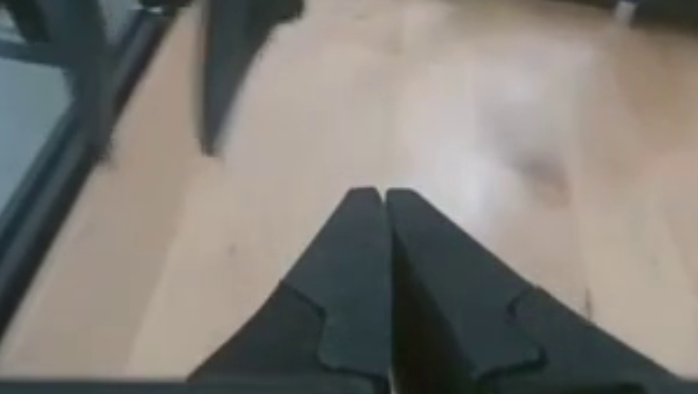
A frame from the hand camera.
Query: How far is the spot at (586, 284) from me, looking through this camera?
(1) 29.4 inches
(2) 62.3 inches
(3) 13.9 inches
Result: 3
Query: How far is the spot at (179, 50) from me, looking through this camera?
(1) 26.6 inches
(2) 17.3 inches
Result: 2
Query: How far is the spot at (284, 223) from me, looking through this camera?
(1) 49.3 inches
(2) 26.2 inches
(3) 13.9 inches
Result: 3
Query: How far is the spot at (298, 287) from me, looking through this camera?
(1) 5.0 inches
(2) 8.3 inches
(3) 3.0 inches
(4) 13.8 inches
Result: 3
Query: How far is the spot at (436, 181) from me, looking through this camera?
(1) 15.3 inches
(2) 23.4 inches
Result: 1
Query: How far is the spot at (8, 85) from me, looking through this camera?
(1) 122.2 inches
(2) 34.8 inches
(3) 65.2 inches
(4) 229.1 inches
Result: 3
